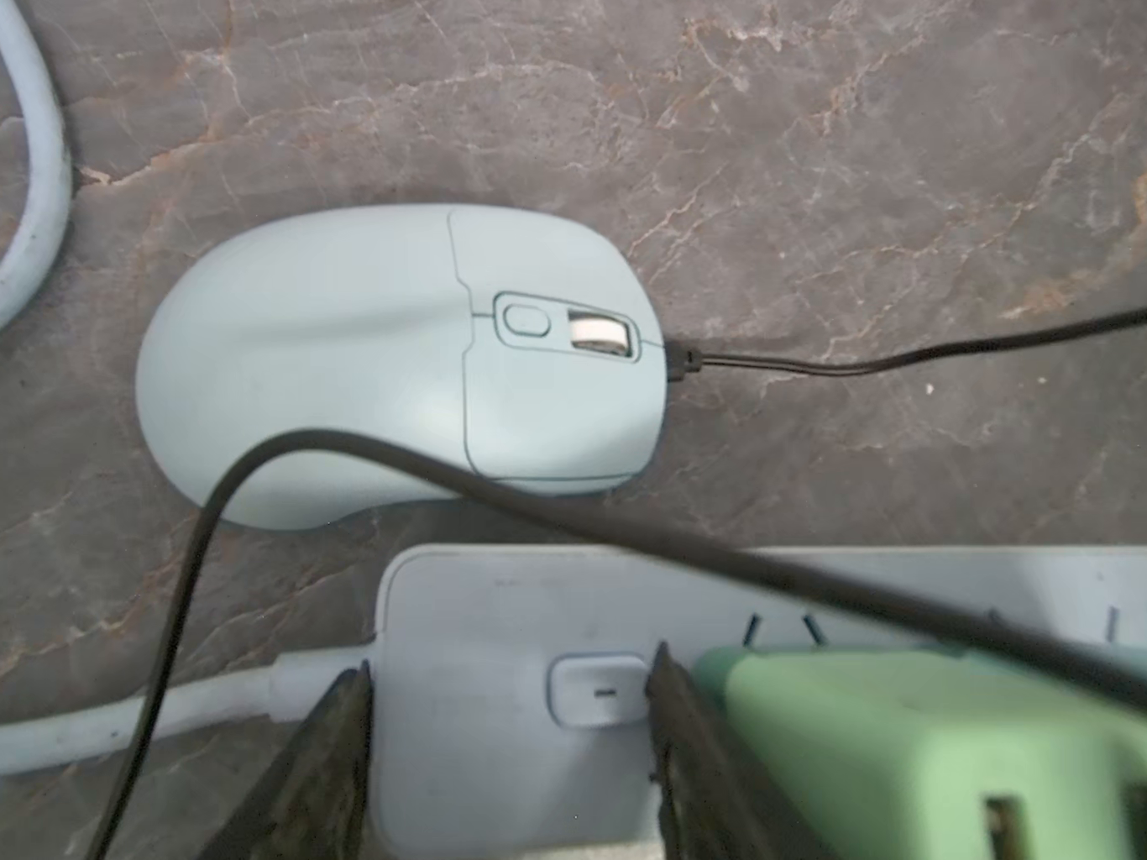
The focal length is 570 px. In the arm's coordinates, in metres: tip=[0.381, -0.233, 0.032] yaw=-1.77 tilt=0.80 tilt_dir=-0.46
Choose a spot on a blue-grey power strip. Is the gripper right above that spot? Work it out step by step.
Blue-grey power strip: at (474, 734)
Where the gripper would land: (508, 689)
Error right in the image ≈ -0.006 m
Error up in the image ≈ -0.004 m
Image right, in the arm's axes = (cos(yaw), sin(yaw)) = (cos(-1.77), sin(-1.77)) = (-0.198, -0.980)
Image up, in the arm's axes = (-sin(yaw), cos(yaw)) = (0.980, -0.198)
Move = error right · image right + error up · image up = -0.006 · (-0.198, -0.980) + (-0.004) · (0.980, -0.198) = (-0.003, 0.007) m
New position = tip + move = (0.381, -0.233) + (-0.003, 0.007) = (0.378, -0.226) m
Distance to move = √((-0.003)² + 0.007²) = 0.008 m
Lined up (within 0.02 m)? 0.008 < 0.02, so yes
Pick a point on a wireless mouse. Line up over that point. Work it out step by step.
Wireless mouse: at (395, 359)
Where the gripper would land: (508, 689)
Error right in the image ≈ -0.022 m
Error up in the image ≈ 0.051 m
Image right, in the arm's axes = (cos(yaw), sin(yaw)) = (cos(-1.77), sin(-1.77)) = (-0.198, -0.980)
Image up, in the arm's axes = (-sin(yaw), cos(yaw)) = (0.980, -0.198)
Move = error right · image right + error up · image up = -0.022 · (-0.198, -0.980) + 0.051 · (0.980, -0.198) = (0.054, 0.011) m
New position = tip + move = (0.381, -0.233) + (0.054, 0.011) = (0.435, -0.222) m
Distance to move = √(0.054² + 0.011²) = 0.055 m
Lined up before the move (within 0.02 m)? 0.055 ≥ 0.02, so no
